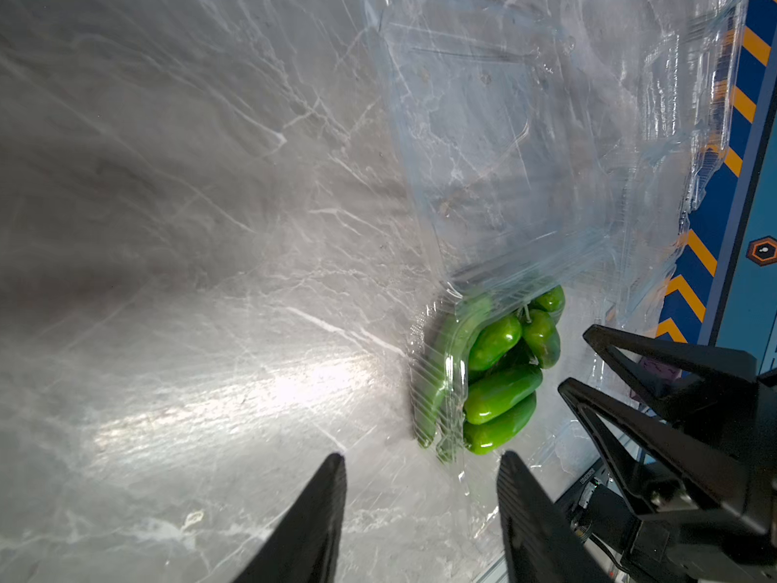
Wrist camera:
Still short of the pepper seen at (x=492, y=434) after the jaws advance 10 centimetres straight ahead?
No
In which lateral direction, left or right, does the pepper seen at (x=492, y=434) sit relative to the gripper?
Right
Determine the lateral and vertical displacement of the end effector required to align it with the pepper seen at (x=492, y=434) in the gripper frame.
Right by 4.3 centimetres, down by 8.7 centimetres
